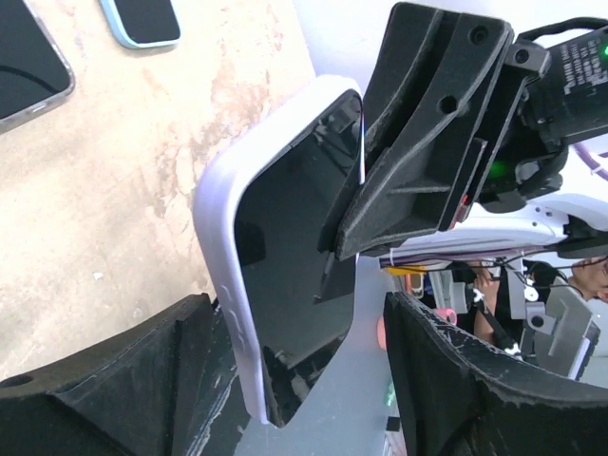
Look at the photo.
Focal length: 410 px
Estimate how far the dark phone seen at [147, 18] sits to the left or right of the gripper tips. (in mm) -> 135 mm to the left, more or less.
Tell me the along-axis distance from the gripper's tips to the dark phone seen at [147, 18]. (in mm) -> 275 mm in the pointing direction.
